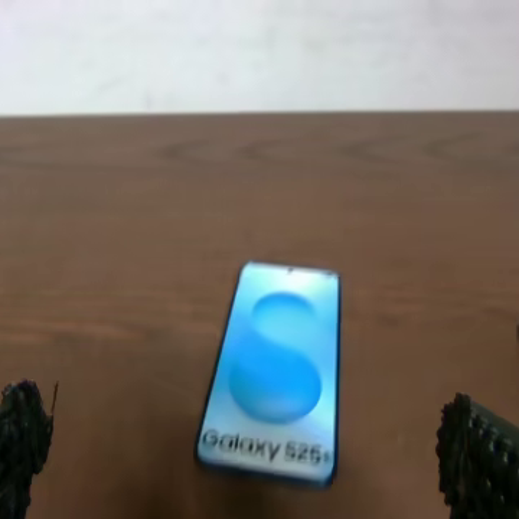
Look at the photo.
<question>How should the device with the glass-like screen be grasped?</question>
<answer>Gently, by its side edges.</answer>
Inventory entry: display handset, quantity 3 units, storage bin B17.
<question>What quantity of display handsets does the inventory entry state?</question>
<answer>The inventory entry states a quantity of 3 units.</answer>
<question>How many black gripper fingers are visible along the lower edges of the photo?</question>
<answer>Two black gripper fingers are visible.</answer>
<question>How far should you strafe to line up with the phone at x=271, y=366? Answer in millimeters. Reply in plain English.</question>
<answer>To be in line with the phone at x=271, y=366, the fingertips should slide 18 mm right.</answer>
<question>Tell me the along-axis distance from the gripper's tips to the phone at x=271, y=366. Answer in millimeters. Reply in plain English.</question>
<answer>Along where the gripper points, the separation between its tips and the phone at x=271, y=366 is 156 mm.</answer>
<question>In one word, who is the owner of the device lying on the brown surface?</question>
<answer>Unknown.</answer>
